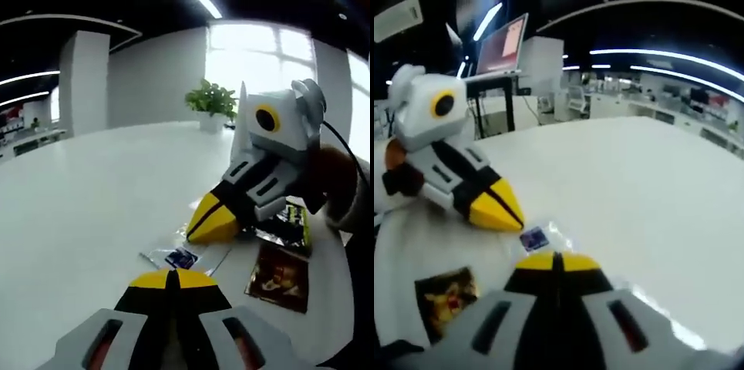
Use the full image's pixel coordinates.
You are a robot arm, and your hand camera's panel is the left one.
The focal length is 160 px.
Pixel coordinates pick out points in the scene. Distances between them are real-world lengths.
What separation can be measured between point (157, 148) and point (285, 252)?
16.97 inches

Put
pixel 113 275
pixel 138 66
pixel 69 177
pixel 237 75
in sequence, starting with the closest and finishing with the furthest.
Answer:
pixel 113 275 → pixel 69 177 → pixel 237 75 → pixel 138 66

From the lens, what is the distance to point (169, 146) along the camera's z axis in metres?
0.51

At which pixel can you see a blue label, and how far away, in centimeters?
(182, 258), 13.3 centimeters

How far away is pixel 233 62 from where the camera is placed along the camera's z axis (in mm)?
1865

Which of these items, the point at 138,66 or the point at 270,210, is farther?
the point at 138,66

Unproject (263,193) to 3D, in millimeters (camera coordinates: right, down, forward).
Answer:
(74, 7, 142)

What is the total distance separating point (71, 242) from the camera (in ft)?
0.42

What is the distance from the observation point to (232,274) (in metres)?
0.12

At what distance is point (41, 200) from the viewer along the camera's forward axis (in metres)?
0.18

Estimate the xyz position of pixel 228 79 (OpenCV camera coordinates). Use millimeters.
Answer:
(683, -1575, 2028)

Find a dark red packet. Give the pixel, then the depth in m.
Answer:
(280, 276), 0.112 m

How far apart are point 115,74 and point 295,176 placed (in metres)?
4.09

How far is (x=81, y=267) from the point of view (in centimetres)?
10.6

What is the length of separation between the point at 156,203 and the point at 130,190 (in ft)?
0.17

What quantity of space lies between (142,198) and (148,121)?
306.0cm

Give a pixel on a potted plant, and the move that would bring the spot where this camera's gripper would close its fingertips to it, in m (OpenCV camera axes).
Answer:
(211, 104), offset (0.186, -0.557, 0.802)

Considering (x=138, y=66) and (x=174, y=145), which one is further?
(x=138, y=66)

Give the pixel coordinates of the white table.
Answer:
(70, 223)

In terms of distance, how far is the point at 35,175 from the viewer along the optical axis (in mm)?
265

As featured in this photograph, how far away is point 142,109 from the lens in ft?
9.54
